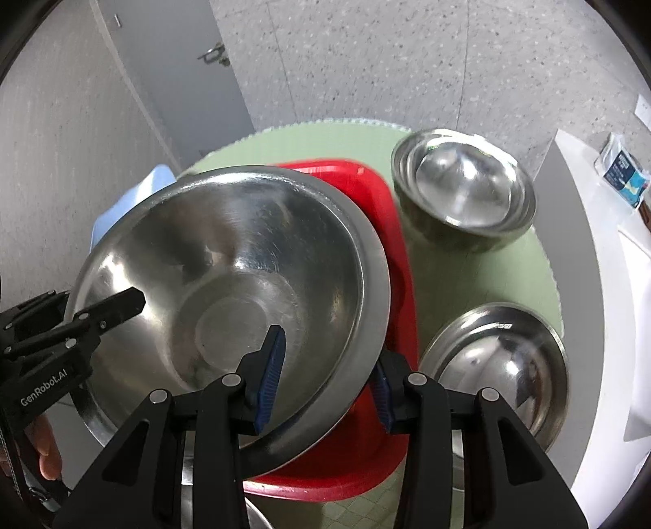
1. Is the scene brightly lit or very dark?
Brightly lit
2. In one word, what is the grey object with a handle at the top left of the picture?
Door
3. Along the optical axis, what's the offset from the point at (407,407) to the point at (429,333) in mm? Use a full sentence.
Seen from the camera, the point at (429,333) lies further off than the point at (407,407) by about 136 mm.
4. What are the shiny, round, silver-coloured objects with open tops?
Metal bowls
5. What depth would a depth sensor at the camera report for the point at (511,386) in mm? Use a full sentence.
In this image, the depth of the point at (511,386) is roughly 146 mm.
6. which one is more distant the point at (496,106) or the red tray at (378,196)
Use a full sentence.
In this photo, of the point at (496,106) and the red tray at (378,196), the more distant one is the point at (496,106).
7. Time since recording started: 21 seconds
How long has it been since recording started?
It has been 21 seconds since recording started.
